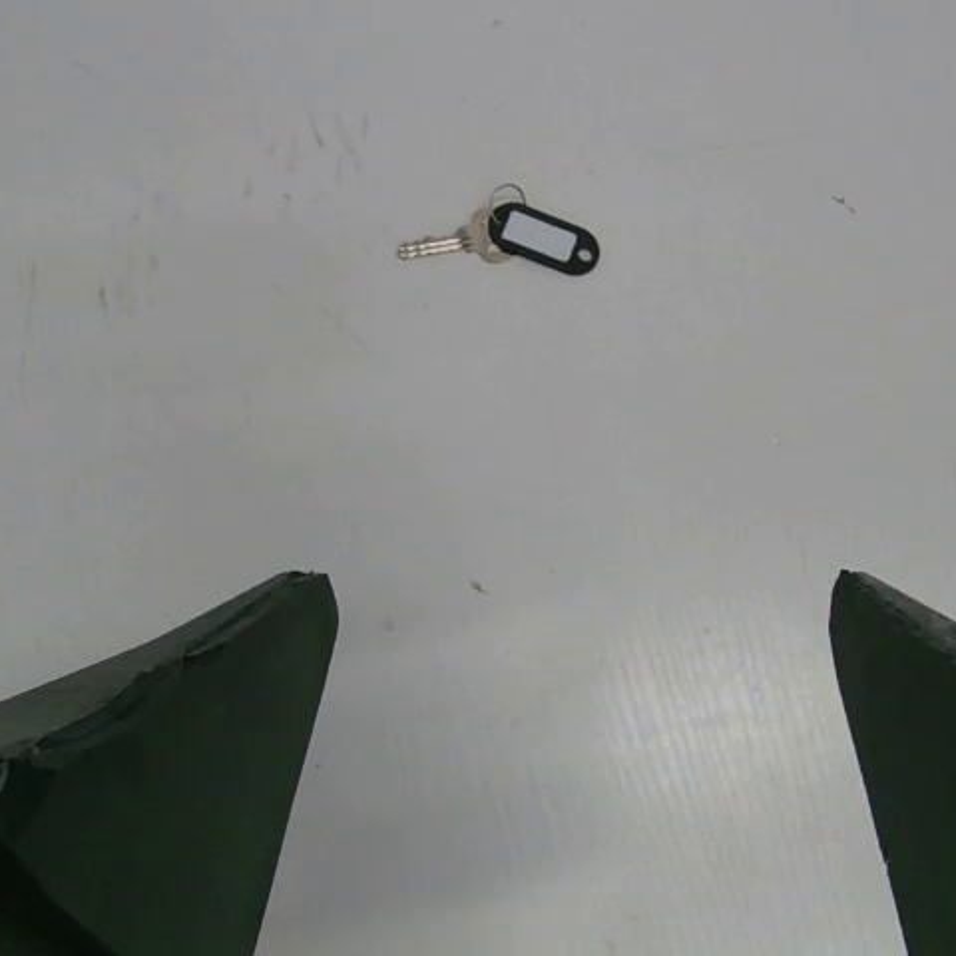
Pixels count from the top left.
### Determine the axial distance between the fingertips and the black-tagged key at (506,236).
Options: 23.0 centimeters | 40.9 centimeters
23.0 centimeters

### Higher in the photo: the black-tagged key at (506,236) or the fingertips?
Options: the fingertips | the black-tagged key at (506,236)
the black-tagged key at (506,236)

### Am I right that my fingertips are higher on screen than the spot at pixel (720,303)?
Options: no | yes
no

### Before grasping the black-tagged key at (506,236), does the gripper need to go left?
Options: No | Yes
Yes

